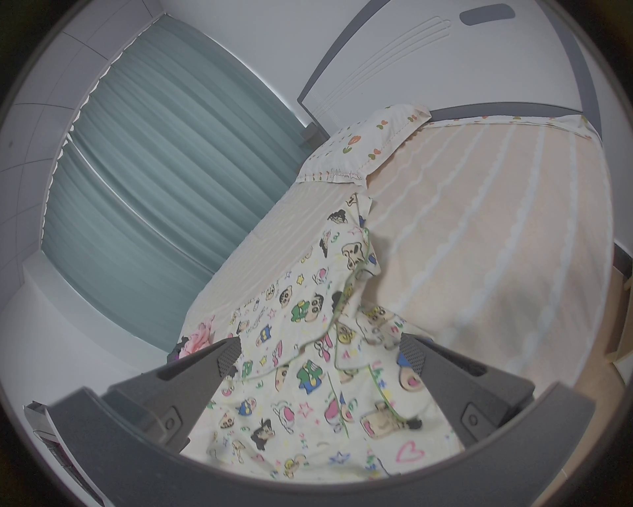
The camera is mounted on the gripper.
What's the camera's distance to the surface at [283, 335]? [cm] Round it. 31 cm
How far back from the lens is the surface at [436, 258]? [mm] 206 mm
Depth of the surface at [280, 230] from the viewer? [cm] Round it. 74 cm
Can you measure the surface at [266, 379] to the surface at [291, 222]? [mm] 568 mm
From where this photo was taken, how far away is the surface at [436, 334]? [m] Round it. 0.16 m
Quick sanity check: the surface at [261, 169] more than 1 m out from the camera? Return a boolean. True
